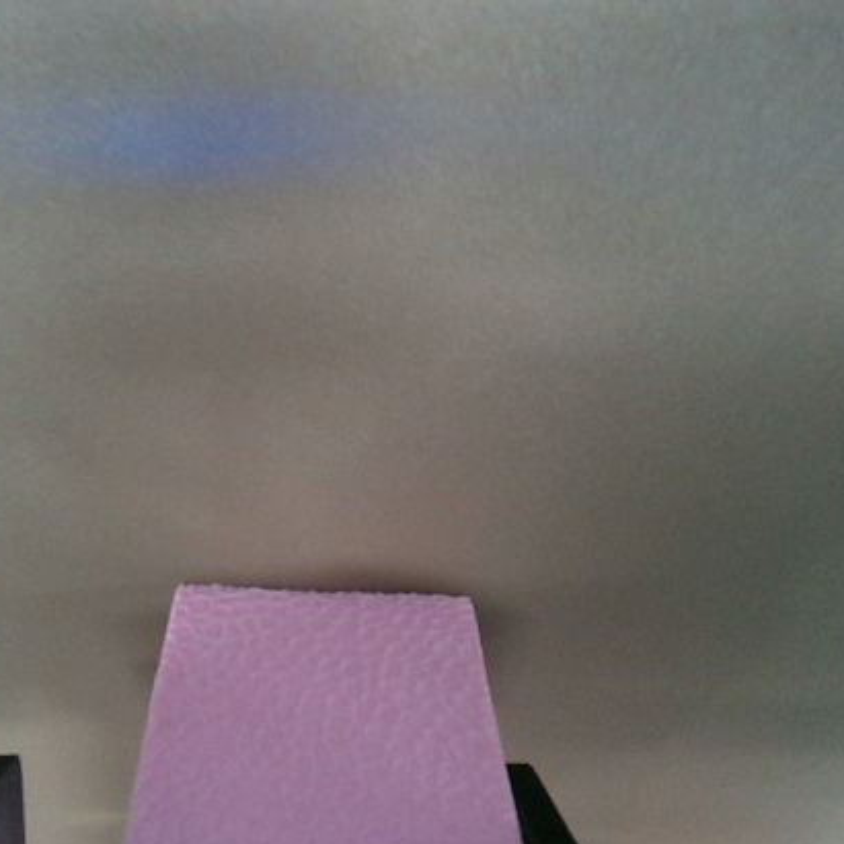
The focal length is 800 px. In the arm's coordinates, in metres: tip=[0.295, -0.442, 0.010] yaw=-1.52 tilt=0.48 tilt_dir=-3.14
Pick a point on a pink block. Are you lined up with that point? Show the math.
Pink block: pixel (323, 762)
Going straight down, the gripper lands at: (264, 729)
Error right in the picture ≈ 0.014 m
Error up in the picture ≈ 0.040 m, after correcting for the viewing angle (in raw pixels, the point is below the landing spot)
Picture right, in the arm's axes = (cos(yaw), sin(yaw)) = (cos(-1.52), sin(-1.52)) = (0.051, -0.999)
Picture up, in the arm's axes = (-sin(yaw), cos(yaw)) = (0.999, 0.051)
Move = error right × picture right + error up × picture up = 0.014 × (0.051, -0.999) + 0.040 × (0.999, 0.051) = (0.041, -0.012) m
Goal = tip + move = (0.295, -0.442) + (0.041, -0.012) = (0.336, -0.454) m
Length of the move = √(0.041² + (-0.012)²) = 0.043 m
Lined up (within 0.02 m)? 0.043 ≥ 0.02, so no
